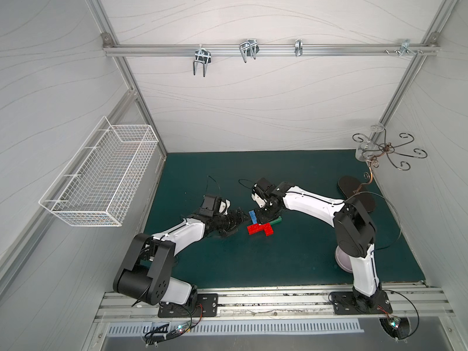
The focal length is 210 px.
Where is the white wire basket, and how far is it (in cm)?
(100, 183), 70.3 cm
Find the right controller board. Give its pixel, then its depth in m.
(398, 328), 0.736 m
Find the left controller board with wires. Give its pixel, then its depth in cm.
(153, 334), 69.5 cm
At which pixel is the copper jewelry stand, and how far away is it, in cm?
(360, 194), 104.0 cm
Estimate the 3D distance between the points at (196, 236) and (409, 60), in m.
1.071
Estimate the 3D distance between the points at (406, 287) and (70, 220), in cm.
114.6
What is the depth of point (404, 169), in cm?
72.5
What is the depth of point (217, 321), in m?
0.725
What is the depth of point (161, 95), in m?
0.986
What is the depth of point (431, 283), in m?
0.846
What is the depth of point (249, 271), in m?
0.830
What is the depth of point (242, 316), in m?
0.740
